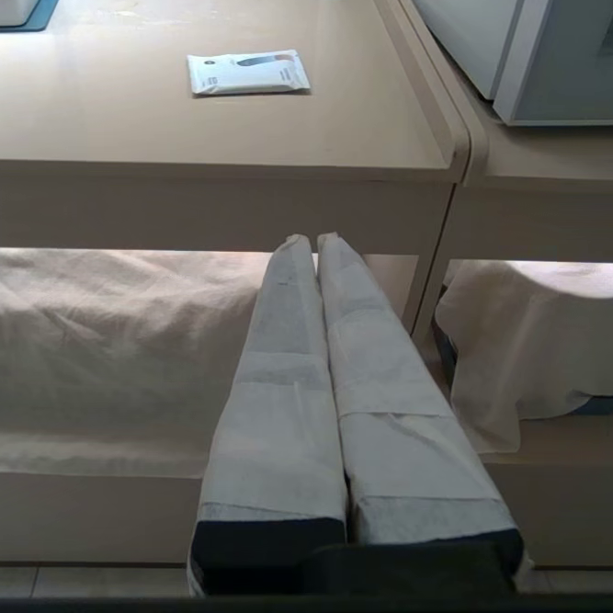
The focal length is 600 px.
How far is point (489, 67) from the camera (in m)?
0.593
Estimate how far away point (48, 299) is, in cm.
85.1
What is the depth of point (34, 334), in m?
0.846
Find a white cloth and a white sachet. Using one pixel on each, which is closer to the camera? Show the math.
White cloth: at (571, 334), depth ~ 82.9 cm
White sachet: at (260, 72), depth ~ 64.9 cm
Compare the depths: 64.9 < 82.9
Closer: white sachet
